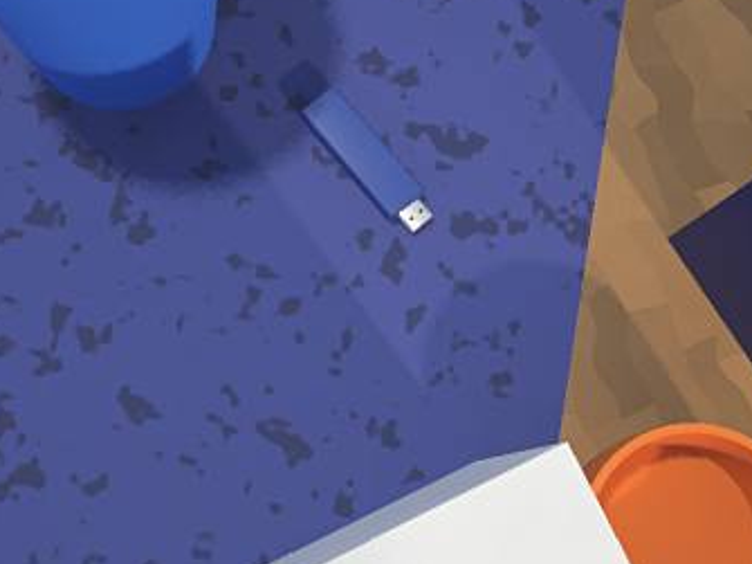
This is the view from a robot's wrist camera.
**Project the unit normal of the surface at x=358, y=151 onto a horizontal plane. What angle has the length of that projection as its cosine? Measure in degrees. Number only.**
89

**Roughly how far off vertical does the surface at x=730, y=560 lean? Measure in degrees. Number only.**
90

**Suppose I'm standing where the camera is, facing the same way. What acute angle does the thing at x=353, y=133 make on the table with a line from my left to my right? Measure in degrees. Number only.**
50

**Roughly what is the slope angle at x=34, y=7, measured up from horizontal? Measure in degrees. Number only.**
84

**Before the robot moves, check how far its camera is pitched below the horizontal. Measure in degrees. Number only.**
76

